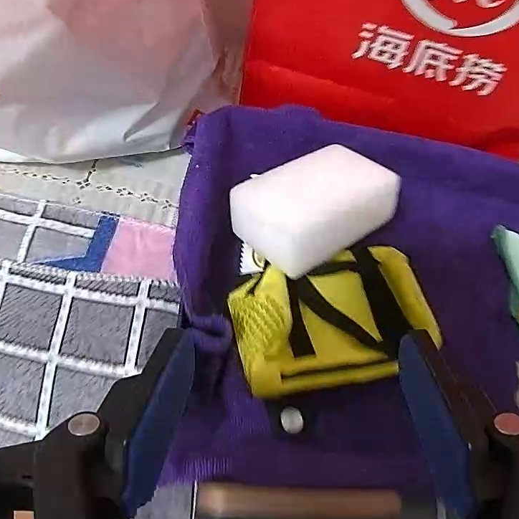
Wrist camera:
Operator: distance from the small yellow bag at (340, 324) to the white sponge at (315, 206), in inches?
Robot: about 2.4 in
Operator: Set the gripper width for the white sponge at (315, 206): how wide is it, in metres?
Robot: about 0.055 m
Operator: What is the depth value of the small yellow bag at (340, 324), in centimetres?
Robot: about 22.2 cm
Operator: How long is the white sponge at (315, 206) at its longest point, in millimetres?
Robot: about 85 mm
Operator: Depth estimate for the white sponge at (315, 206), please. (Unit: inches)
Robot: about 8.4 in
